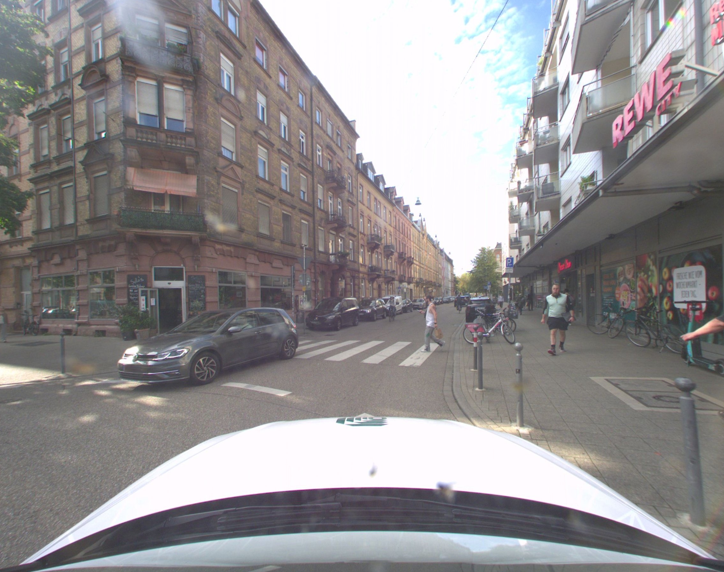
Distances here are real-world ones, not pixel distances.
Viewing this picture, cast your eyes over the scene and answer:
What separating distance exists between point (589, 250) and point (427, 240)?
6505 centimetres

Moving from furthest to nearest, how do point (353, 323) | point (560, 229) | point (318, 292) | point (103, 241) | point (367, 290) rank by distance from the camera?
point (367, 290)
point (318, 292)
point (353, 323)
point (103, 241)
point (560, 229)

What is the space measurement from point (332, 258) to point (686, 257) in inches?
898

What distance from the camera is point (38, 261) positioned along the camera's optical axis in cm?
1590

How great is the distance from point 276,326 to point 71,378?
15.5 feet

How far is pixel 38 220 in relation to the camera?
1603 cm

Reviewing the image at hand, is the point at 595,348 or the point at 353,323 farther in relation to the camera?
the point at 353,323

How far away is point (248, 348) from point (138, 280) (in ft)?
32.1

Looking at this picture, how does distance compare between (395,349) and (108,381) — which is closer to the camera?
(108,381)

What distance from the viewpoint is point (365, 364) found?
7.38m

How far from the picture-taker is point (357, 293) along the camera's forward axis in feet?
107

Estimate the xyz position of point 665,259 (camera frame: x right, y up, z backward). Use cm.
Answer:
(762, 64, -791)

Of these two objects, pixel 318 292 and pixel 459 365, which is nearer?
pixel 459 365

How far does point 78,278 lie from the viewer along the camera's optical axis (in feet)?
47.0

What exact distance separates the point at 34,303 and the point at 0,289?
152 inches

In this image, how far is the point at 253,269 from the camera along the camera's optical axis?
17.4 metres

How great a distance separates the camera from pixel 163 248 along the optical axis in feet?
44.7

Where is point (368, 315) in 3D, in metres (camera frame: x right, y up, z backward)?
(0.41, -2.10, -22.11)

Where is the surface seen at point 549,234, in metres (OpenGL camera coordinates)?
(6.70, 1.80, -11.23)

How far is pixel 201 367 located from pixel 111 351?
21.7 ft

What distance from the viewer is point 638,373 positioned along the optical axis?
18.2 feet

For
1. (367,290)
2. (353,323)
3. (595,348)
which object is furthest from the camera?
(367,290)

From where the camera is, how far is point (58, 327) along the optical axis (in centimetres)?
1490
